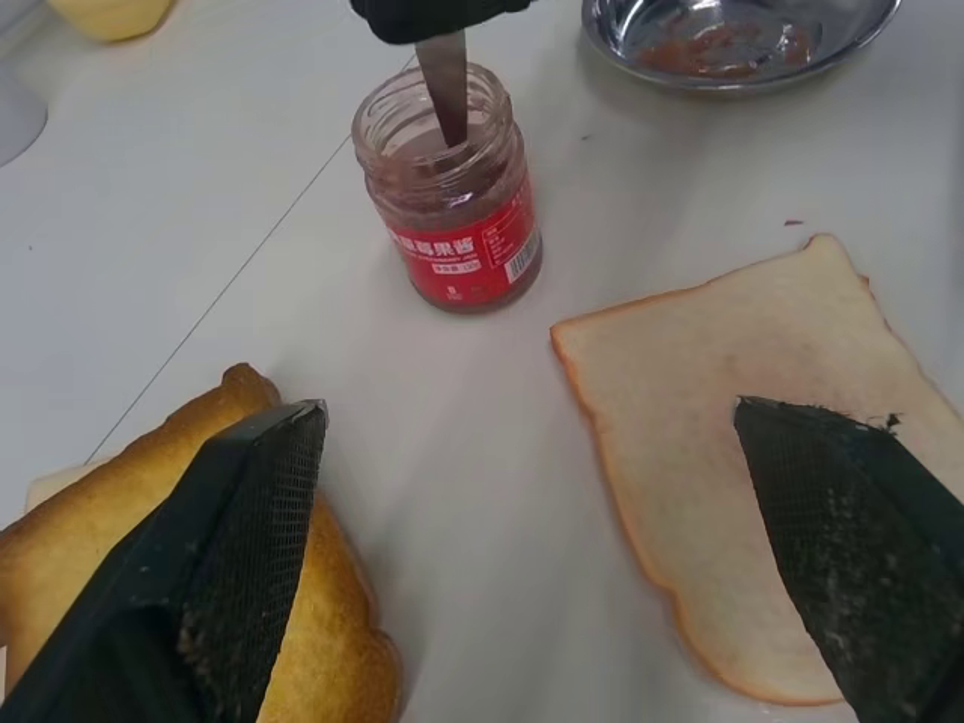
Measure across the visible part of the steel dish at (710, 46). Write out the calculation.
Actual size ≈ 11.7 cm
Edge pixels: (595, 46), (863, 46)
Size in pixels = 863 − 595 = 268 px
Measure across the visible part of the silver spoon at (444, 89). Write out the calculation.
Actual size ≈ 1.2 cm
Edge pixels: (429, 91), (468, 87)
Size in pixels = √((468 − 429)² + (91 − 87)²) = 39 px
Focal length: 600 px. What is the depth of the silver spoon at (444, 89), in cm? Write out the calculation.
Distance = focal length × actual size / size in pixels = 600 × 1.2 / 39 = 18.5 cm
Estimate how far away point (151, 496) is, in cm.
21.0
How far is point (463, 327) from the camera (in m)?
0.25
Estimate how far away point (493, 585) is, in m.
0.20
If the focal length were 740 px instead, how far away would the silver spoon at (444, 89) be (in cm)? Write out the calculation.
Distance = focal length × actual size / size in pixels = 740 × 1.2 / 39 = 22.8 cm
